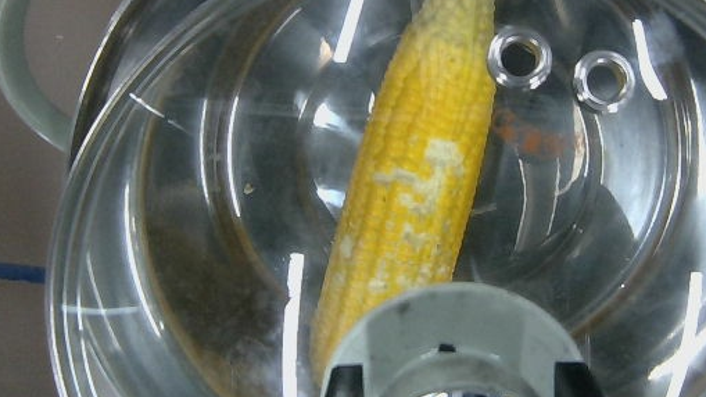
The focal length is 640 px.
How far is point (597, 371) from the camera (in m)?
0.243
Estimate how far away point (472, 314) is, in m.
0.150
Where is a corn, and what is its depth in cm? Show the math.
Position in the image: (415, 174)
Opposite edges: (359, 153), (475, 186)
Span in the image = √((475 - 359)² + (186 - 153)²) = 121 px
Physical span ≈ 4.4 cm
Depth = focal length · physical span / span in the image = 640 · 4.4 / 121 = 23.3 cm
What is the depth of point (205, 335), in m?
0.233
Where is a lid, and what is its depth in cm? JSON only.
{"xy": [655, 195], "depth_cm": 23.7}
